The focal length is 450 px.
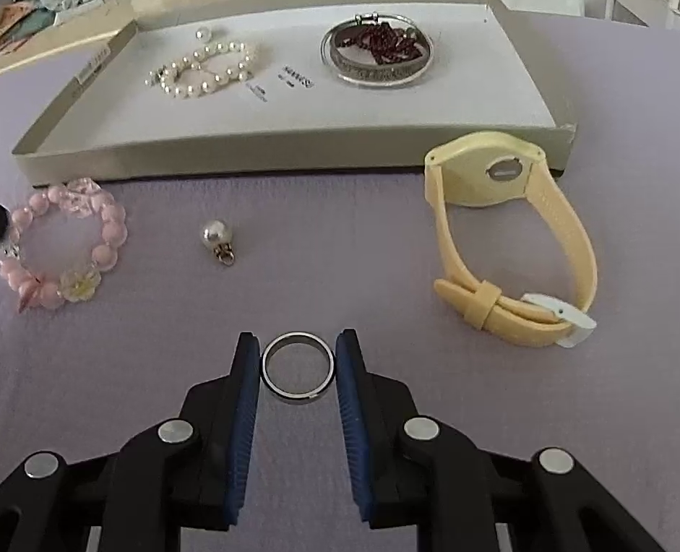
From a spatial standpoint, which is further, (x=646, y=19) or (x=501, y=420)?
(x=646, y=19)

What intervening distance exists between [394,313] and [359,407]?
0.072 m

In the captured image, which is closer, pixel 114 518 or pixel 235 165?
pixel 114 518

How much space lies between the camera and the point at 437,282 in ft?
0.481

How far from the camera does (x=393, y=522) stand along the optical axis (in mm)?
68

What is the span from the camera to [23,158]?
19.7 centimetres

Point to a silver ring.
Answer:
[300, 366]

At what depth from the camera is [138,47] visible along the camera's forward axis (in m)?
0.305

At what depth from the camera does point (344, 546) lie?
112 millimetres

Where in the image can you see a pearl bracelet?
(206, 69)

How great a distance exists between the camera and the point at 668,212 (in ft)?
0.556

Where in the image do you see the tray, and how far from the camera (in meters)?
[300, 159], 0.192 meters

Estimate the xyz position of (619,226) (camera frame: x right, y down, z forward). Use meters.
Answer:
(0.124, -0.019, 0.168)

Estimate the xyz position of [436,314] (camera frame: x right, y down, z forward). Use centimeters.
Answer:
(3.4, 1.4, 15.4)

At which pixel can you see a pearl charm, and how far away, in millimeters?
(218, 238), 175 millimeters

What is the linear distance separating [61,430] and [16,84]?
15.33 inches

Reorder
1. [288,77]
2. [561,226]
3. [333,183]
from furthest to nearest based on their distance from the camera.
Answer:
[288,77], [333,183], [561,226]

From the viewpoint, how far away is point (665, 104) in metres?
0.218

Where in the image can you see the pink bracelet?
(65, 242)

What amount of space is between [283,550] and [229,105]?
0.229 meters

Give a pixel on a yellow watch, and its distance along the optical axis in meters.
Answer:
(509, 242), 0.169 meters

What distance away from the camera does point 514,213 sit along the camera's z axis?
6.96 inches

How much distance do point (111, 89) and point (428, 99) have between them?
0.221m
